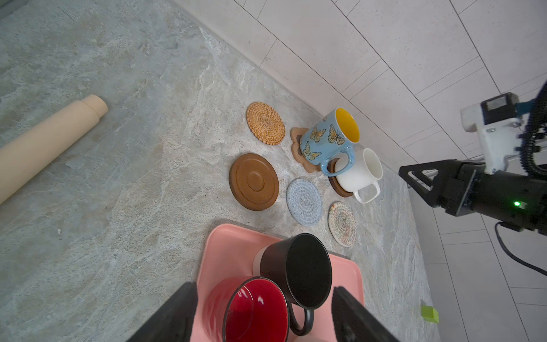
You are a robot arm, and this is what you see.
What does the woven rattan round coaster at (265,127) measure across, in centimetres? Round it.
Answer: 11 cm
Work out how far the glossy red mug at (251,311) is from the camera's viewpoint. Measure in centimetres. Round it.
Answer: 29 cm
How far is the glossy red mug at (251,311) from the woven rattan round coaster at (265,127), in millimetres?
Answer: 341 mm
